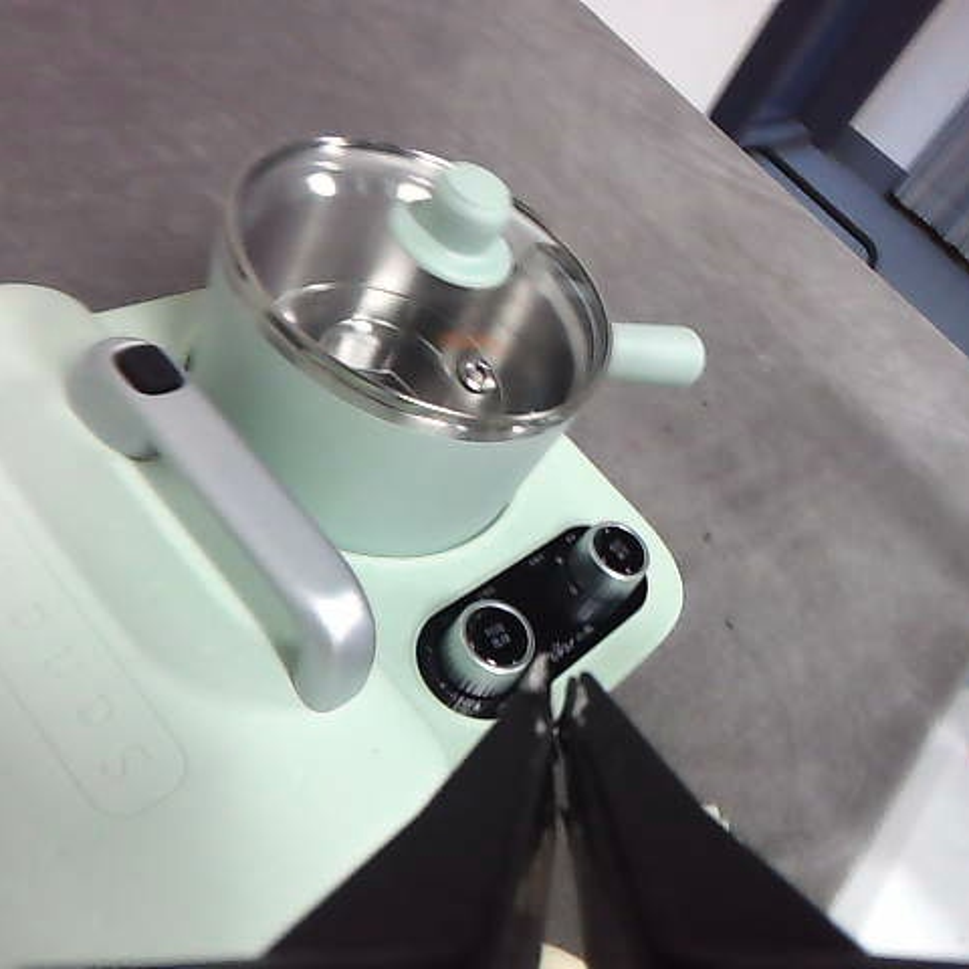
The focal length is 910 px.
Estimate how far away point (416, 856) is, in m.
0.080
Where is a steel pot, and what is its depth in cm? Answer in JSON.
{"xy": [412, 418], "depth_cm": 31.4}
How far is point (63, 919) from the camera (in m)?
0.229
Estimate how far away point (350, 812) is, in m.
0.275
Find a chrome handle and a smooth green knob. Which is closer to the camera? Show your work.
Chrome handle: pixel (130, 392), depth ≈ 28.8 cm
Smooth green knob: pixel (449, 231), depth ≈ 33.3 cm
Comparison: 28.8 < 33.3
Answer: chrome handle
